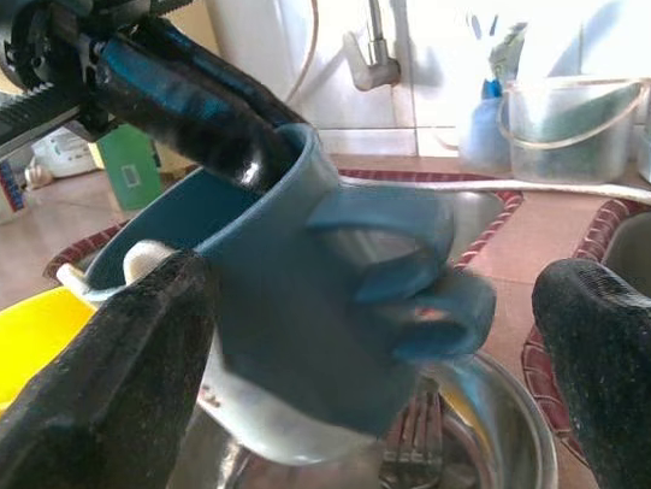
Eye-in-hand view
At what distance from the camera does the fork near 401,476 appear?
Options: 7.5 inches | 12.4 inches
7.5 inches
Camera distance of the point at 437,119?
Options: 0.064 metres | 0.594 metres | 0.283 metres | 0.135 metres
0.594 metres
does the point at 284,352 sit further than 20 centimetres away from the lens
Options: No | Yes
No
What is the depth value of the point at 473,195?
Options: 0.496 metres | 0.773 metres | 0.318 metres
0.496 metres
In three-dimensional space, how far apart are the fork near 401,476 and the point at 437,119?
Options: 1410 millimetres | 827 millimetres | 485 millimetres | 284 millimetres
485 millimetres
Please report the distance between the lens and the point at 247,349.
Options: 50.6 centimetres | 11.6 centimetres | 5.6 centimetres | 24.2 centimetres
11.6 centimetres
